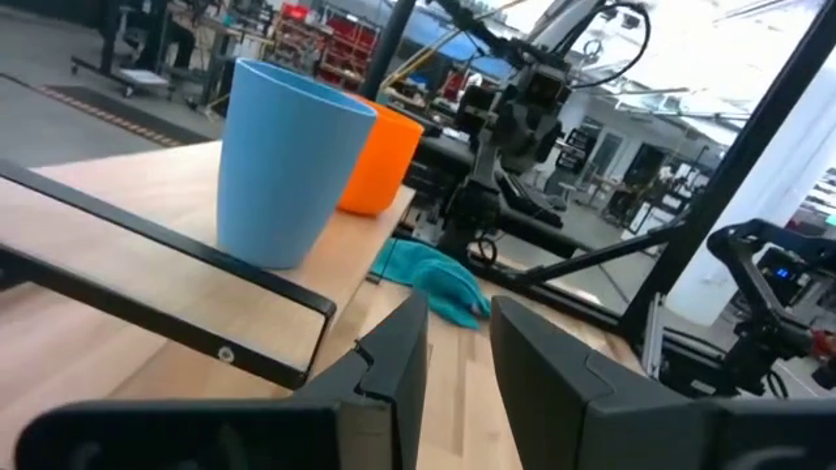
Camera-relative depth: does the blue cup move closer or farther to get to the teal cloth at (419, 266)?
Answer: farther
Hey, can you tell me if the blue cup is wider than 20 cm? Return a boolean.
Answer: false
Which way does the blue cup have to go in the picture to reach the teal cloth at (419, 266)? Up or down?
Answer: down
